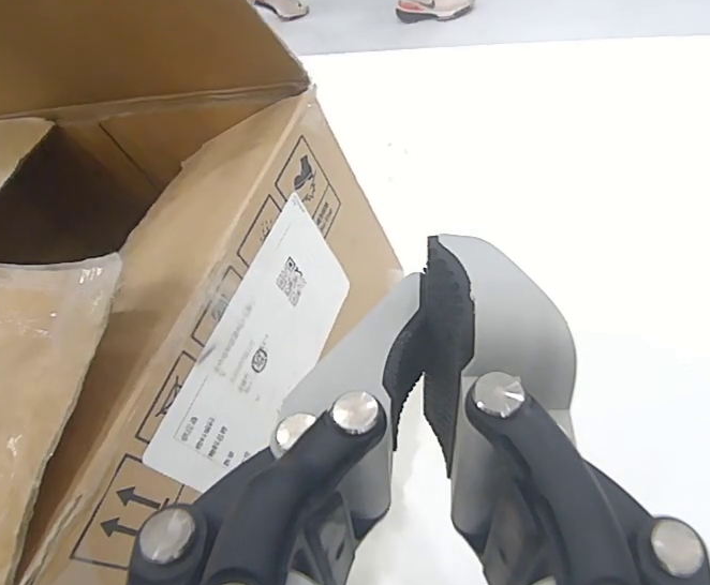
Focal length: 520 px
**How far from the spot at pixel (335, 223) is the spot at pixel (55, 251) in millimetres? A rough figure will do.**
217

**Distance, the spot at pixel (505, 17) to the spot at pixel (71, 410) in millimetres? A rough figure will do.**
1780

**Can you tell how far the spot at pixel (71, 410) is from the camera in millimetres? A rough figure will do.**
168

**Would you say the spot at pixel (542, 184) lies more than 900 mm from where the camera is? (Y/N)**
N.

**Estimate the true distance between the spot at pixel (542, 184) and the spot at pixel (78, 335). Give it in millimetres. A rough figure will do.**
314

**How much extra depth does the spot at pixel (335, 223) have over the spot at pixel (523, 343) in millimetres? A rough figure will do.**
172

**How far into the scene is the spot at pixel (78, 335), counting from the camera in millimetres? A rough figure will do.**
176

**Work out whether the spot at pixel (505, 17) or the spot at pixel (55, 251) is the more distant one.**
spot at pixel (505, 17)

